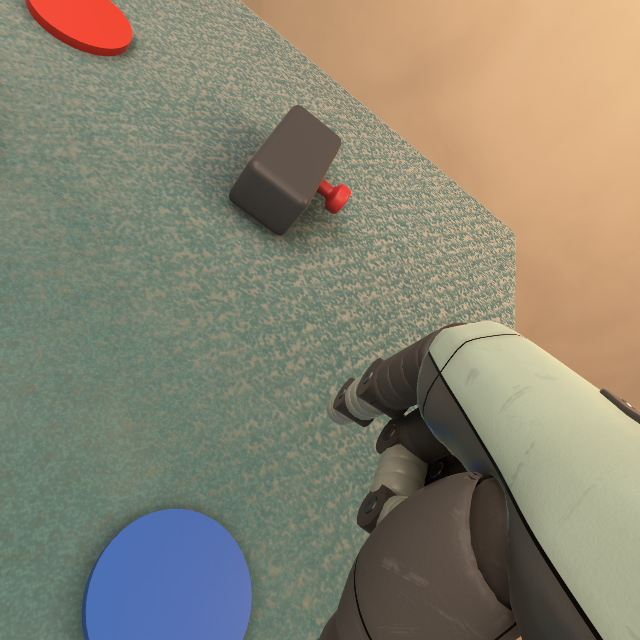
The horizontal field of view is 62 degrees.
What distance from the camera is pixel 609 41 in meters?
1.18

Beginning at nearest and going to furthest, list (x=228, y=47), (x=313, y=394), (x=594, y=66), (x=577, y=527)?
(x=577, y=527) < (x=313, y=394) < (x=228, y=47) < (x=594, y=66)

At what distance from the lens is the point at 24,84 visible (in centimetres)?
39.5

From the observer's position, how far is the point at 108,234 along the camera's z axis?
369 millimetres

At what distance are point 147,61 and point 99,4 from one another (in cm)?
6.3

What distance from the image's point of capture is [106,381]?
0.31 meters

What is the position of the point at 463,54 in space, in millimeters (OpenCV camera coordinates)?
(345, -638, 1274)

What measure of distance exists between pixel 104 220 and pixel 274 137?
16.4cm

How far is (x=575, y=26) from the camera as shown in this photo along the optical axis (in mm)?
1177

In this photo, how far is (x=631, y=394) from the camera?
6.044ft

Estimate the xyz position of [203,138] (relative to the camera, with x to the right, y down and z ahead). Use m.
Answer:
(-0.105, -0.164, 0.480)

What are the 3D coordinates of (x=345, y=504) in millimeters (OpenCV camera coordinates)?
(18, 127, 365)

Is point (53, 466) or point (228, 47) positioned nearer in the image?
point (53, 466)

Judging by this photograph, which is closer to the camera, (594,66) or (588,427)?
(588,427)

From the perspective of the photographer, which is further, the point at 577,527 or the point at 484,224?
the point at 484,224

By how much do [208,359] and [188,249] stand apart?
9.3 centimetres

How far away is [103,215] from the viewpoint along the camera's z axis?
1.228 ft

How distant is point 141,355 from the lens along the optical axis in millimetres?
336

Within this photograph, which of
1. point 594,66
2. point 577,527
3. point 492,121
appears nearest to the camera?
point 577,527

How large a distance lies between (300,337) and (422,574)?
332mm

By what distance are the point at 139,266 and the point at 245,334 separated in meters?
0.09

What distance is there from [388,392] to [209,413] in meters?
0.20

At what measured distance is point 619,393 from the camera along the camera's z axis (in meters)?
1.85
